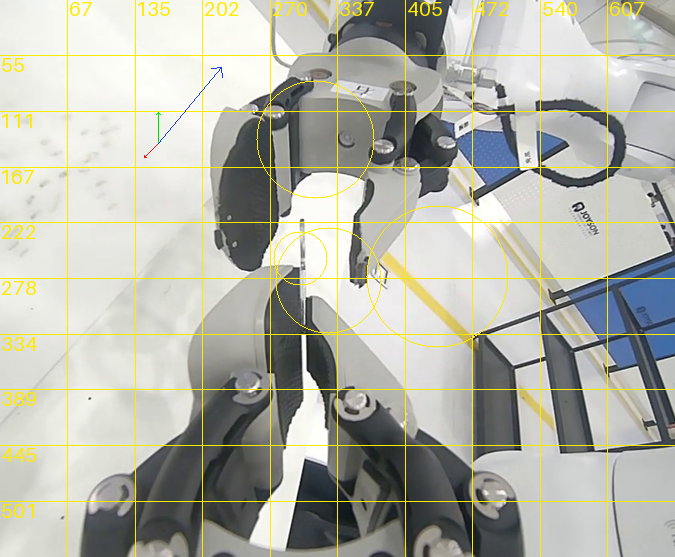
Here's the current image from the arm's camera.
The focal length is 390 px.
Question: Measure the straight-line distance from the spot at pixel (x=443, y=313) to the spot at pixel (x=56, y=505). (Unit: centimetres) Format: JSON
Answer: {"value_cm": 238.7}

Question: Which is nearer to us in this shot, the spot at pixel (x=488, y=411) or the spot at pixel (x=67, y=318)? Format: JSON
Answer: {"value": "spot at pixel (x=67, y=318)"}

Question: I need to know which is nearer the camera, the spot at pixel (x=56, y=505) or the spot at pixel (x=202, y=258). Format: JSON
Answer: {"value": "spot at pixel (x=56, y=505)"}

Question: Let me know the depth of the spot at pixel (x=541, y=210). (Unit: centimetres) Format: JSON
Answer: {"value_cm": 371.2}

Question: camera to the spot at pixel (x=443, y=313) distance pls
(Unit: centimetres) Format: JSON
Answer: {"value_cm": 241.9}

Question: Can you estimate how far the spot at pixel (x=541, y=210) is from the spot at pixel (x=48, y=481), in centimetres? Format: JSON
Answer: {"value_cm": 415.1}

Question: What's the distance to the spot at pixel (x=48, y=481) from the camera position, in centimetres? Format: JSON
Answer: {"value_cm": 17.3}

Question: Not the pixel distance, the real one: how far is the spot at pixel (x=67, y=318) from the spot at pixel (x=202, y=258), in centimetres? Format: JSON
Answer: {"value_cm": 11.3}

